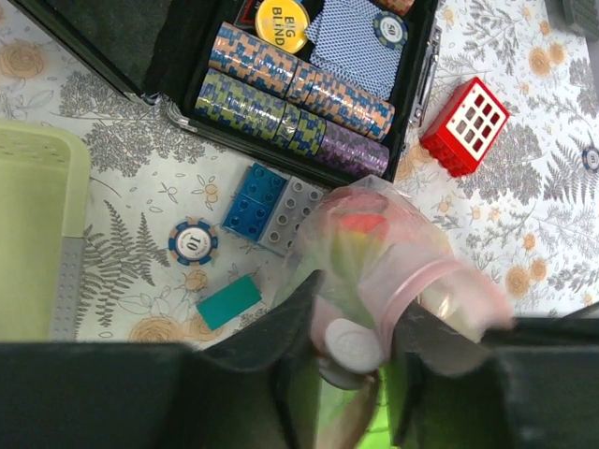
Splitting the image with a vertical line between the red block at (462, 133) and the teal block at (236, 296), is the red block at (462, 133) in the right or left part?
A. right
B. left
A

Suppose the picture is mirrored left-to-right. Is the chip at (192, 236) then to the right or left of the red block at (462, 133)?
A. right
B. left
A

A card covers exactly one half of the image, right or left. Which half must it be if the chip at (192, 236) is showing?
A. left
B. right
B

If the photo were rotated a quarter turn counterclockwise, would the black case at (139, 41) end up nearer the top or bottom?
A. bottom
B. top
A

